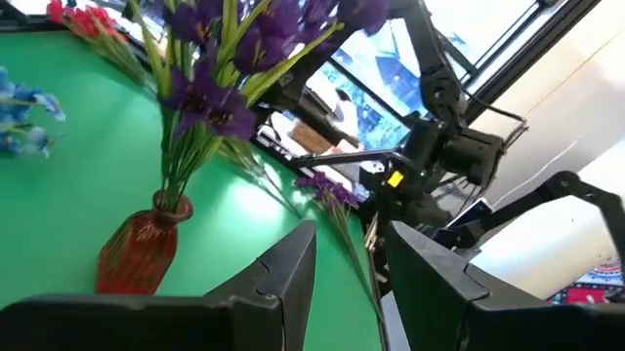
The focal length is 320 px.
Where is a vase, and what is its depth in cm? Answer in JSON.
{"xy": [138, 253], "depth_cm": 28.0}
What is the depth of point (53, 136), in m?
0.37
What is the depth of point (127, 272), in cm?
28.5
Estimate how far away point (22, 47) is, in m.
0.45
